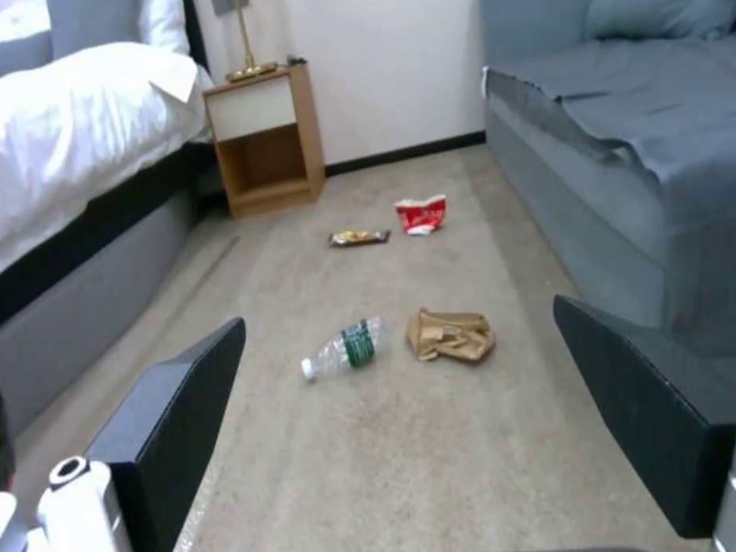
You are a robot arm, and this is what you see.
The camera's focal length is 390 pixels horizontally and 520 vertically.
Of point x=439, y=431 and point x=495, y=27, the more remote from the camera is point x=495, y=27.
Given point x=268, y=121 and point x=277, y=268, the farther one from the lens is point x=268, y=121.
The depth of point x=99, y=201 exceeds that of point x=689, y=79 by 1.5ft.
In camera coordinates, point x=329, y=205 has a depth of 5.5ft.
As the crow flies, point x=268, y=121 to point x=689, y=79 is 4.6ft.
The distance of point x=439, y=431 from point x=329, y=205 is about 3.8ft.
